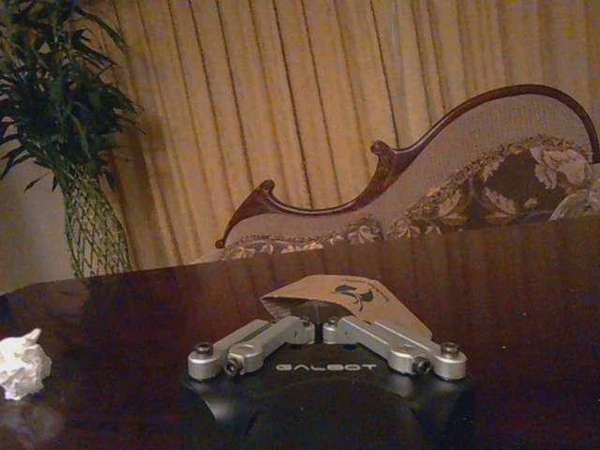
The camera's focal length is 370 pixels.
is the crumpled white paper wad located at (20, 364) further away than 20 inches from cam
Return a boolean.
False

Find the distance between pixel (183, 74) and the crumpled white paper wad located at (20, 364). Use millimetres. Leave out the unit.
2399

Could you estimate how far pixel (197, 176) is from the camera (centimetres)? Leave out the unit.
247.3

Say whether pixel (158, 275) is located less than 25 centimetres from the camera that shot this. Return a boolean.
False

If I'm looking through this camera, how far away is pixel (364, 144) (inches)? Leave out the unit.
84.1

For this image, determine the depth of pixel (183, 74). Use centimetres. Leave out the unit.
234.2

